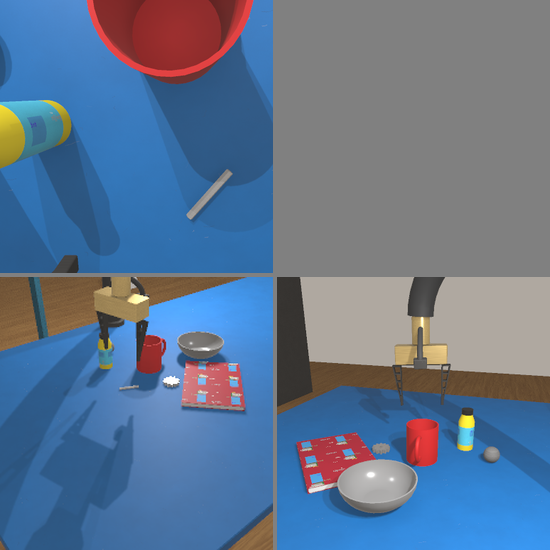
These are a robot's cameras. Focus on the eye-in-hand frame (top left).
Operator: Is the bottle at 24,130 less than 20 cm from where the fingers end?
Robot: Yes
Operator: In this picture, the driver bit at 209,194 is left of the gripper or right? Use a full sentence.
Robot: Horizontally, the driver bit at 209,194 is offset from the gripper to the right.
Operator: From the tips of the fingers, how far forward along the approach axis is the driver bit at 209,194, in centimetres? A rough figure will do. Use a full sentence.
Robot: For the fingertips to be even with the driver bit at 209,194, the arm must advance 9 cm.
